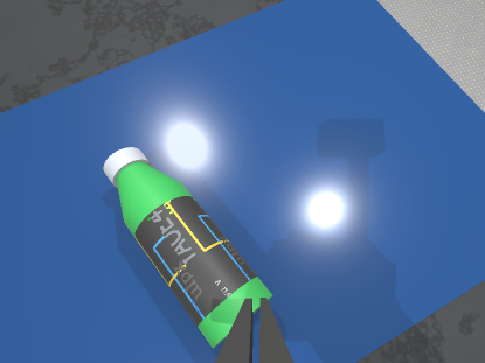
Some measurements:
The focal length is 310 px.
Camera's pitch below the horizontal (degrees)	66°
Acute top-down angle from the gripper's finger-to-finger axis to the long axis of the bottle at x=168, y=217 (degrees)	51°
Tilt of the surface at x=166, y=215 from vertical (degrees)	83°
